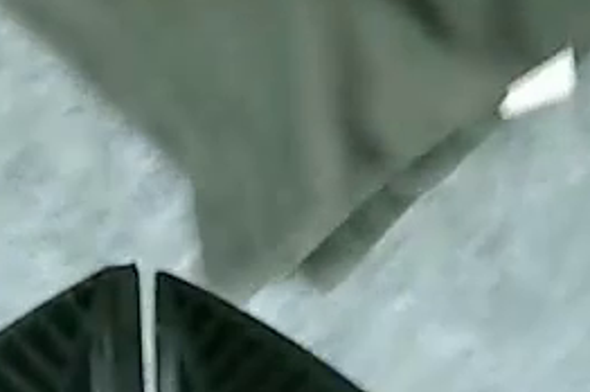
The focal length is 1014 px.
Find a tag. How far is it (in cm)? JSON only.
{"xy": [536, 86], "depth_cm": 21.1}
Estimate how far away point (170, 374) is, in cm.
12.7
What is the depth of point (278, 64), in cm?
21.7
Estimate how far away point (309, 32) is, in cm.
21.4
